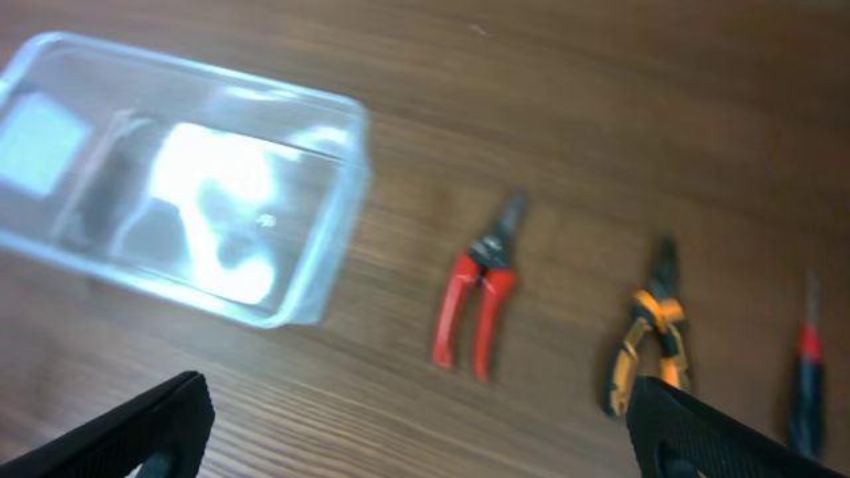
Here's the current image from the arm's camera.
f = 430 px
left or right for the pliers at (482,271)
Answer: Right
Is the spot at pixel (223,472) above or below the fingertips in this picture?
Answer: Below
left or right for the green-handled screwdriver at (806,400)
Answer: Right
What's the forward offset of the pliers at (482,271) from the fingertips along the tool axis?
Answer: 10.2 in
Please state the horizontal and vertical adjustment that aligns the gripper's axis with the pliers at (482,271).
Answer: Right 2.0 in / down 4.4 in
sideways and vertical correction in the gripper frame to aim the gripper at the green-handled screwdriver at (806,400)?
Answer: Right 11.8 in / down 7.2 in
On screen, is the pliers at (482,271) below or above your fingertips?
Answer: Above
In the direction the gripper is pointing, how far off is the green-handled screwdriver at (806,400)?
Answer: 7.1 in
